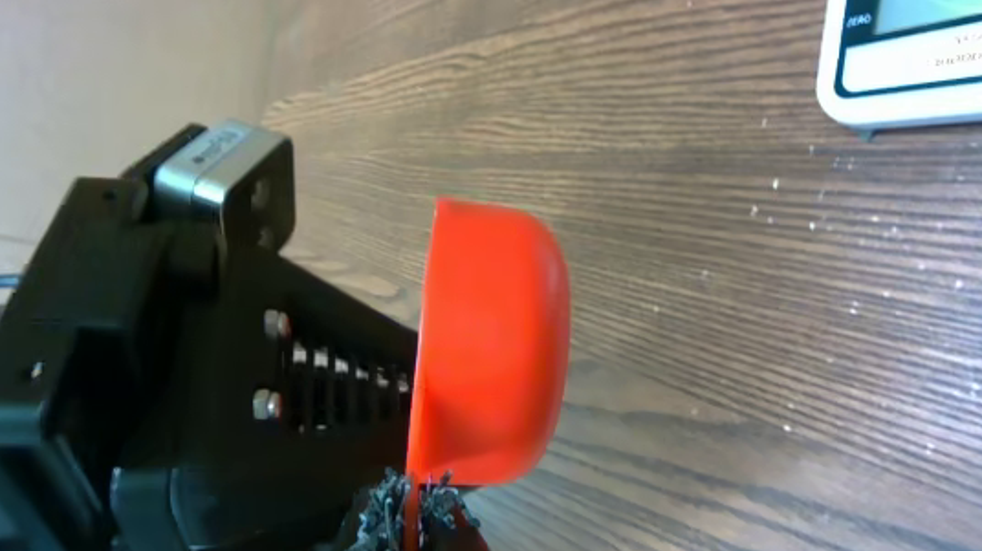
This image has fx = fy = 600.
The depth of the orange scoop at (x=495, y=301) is 0.106 m.
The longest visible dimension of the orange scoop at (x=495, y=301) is 0.054 m.
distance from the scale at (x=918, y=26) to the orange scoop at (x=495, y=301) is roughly 0.145 m
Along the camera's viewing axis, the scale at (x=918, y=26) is 0.154 m out.
